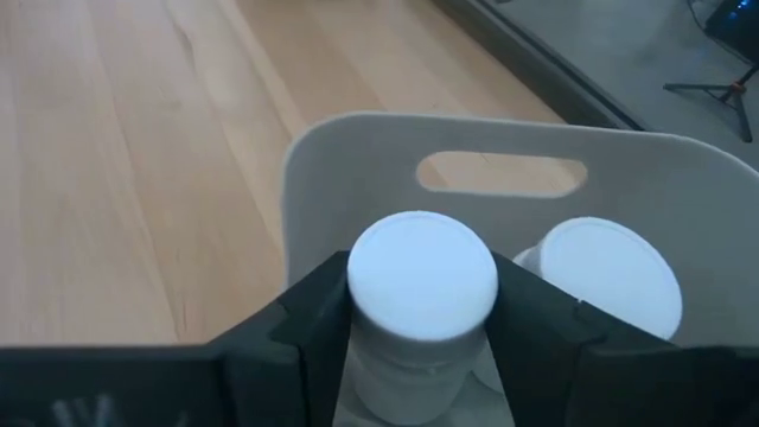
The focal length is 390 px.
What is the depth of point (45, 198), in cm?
18.0
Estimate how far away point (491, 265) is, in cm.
9.8
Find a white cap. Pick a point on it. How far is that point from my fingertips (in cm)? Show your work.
Where the fingertips would meet: at (415, 278), depth ~ 10.9 cm
White cap: at (422, 274), depth ~ 9.6 cm
Ahead = object depth - fingertip depth = 9.6 - 10.9 = -1.3 cm
Right of the fingertips ~ 0.1 cm
Down from the fingertips ~ -0.3 cm
Total distance = sqrt(ahead**2 + right**2 + down**2) = sqrt((-1.3)**2 + 0.1**2 + (-0.3)**2) = 1.3 cm
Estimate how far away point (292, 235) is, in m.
0.108
